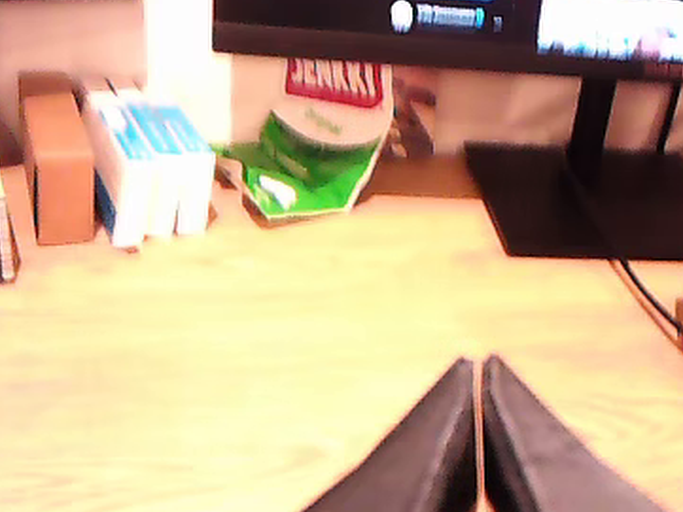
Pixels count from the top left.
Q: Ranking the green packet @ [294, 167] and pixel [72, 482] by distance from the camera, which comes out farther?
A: green packet @ [294, 167]
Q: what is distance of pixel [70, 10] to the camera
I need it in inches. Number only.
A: 22.3
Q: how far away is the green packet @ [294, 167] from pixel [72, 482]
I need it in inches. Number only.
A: 11.3
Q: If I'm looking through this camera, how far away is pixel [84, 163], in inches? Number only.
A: 19.3
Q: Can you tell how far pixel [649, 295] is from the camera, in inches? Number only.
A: 18.8
